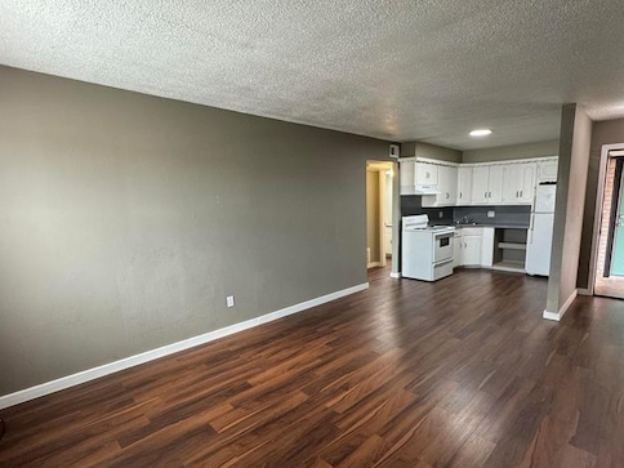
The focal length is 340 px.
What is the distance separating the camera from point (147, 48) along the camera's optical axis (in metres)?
2.25

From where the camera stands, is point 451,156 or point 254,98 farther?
point 451,156

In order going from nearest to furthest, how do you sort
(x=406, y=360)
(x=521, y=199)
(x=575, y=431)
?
(x=575, y=431) < (x=406, y=360) < (x=521, y=199)

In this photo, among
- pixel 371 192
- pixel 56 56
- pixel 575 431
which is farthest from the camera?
pixel 371 192

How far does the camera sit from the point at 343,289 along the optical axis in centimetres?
500

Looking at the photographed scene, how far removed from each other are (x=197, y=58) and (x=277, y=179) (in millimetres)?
1798

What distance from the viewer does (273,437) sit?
2019 mm

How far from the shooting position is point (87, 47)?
225cm

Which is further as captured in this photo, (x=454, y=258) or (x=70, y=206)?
(x=454, y=258)

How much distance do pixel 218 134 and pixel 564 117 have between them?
3.57 meters

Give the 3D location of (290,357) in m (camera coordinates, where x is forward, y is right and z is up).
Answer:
(3.09, -0.18, -1.16)

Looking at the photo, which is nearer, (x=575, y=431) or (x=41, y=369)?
(x=575, y=431)

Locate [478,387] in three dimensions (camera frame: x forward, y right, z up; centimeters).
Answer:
(237, 127, -116)

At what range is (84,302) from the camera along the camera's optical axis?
2.84 metres

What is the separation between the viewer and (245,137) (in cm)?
378

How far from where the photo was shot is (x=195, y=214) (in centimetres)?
343

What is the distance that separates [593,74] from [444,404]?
2716mm

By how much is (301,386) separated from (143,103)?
2.70 metres

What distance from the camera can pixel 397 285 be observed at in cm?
550

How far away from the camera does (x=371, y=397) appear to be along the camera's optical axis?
2346 mm

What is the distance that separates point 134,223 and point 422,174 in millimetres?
4489

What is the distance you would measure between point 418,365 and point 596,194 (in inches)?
143

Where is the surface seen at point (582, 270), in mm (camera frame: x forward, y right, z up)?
(4486, 3886, -523)
